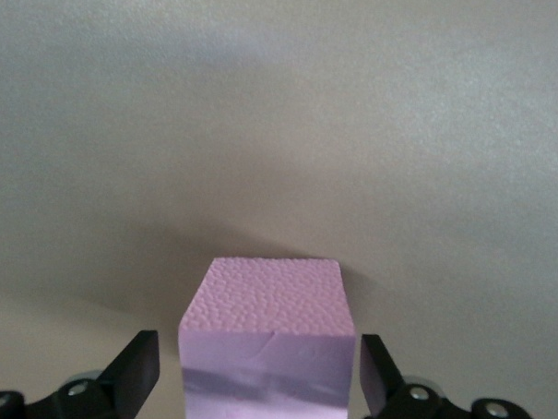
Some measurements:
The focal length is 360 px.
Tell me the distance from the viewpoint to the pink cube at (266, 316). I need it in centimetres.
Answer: Approximately 12.3 cm.
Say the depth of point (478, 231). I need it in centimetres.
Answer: Approximately 16.1 cm.
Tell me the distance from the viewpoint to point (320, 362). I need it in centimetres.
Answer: Approximately 11.5 cm.
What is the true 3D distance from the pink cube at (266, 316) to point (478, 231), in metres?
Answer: Approximately 0.107 m.
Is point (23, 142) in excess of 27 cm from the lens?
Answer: No.
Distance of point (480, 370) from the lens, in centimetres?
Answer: Approximately 18.3 cm.
